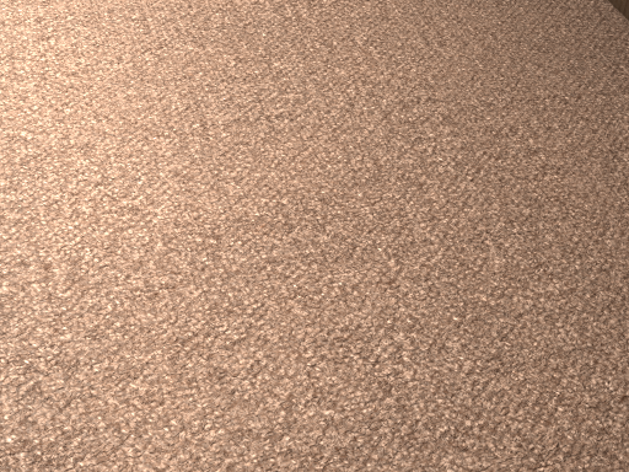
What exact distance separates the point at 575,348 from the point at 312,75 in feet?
3.48

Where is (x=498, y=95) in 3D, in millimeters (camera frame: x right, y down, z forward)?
(506, -379, 2949)

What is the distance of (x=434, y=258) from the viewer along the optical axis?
2.45 m

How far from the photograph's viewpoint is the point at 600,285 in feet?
8.00

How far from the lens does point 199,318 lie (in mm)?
2258

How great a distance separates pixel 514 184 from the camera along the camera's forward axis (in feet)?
8.75

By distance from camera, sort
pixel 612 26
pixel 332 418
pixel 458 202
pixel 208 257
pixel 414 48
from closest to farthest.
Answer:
pixel 332 418 < pixel 208 257 < pixel 458 202 < pixel 414 48 < pixel 612 26

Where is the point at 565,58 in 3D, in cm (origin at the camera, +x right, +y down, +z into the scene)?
(74, -51, 313)

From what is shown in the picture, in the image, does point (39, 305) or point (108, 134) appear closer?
point (39, 305)

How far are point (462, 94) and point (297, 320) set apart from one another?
96cm

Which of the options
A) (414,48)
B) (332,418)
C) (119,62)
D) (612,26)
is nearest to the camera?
(332,418)

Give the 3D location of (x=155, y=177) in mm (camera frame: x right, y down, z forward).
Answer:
(-370, -136, 2558)

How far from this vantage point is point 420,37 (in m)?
3.13

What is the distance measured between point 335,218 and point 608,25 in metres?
1.32

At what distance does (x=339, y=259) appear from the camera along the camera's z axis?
2419 mm

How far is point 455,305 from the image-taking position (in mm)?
2352

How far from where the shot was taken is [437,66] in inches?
119

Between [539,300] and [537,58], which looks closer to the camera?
[539,300]

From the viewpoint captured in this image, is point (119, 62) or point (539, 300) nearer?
point (539, 300)

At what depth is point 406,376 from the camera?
86.7 inches

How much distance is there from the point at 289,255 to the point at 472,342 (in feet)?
1.42

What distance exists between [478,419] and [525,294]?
0.36 m

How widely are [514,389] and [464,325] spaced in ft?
0.57
